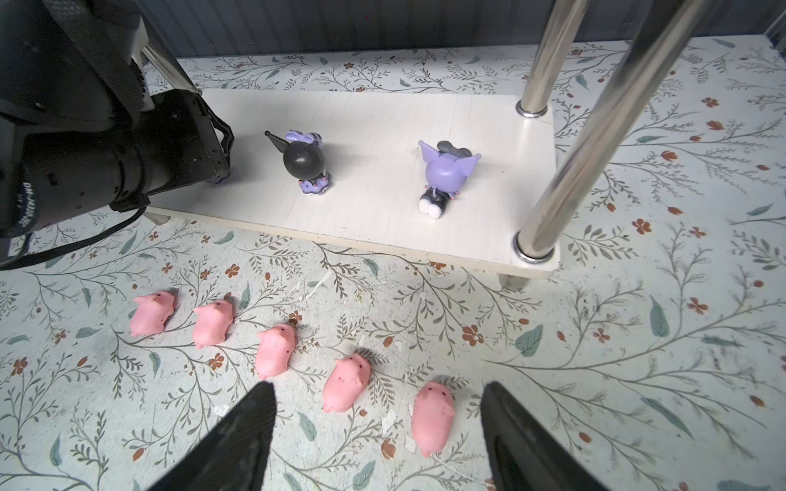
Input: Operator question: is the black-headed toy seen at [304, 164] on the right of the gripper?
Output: No.
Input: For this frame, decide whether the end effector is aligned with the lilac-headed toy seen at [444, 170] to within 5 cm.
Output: No.
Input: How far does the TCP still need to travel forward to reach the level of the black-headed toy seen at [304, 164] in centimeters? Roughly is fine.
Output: 18 cm.
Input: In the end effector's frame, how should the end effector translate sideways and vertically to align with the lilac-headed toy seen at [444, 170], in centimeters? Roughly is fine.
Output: 6 cm right / 3 cm up.
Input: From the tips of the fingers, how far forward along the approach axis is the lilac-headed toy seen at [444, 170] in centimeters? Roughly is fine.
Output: 17 cm.
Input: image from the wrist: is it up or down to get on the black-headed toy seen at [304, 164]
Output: Up.
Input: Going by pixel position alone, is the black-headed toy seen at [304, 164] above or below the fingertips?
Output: Above.
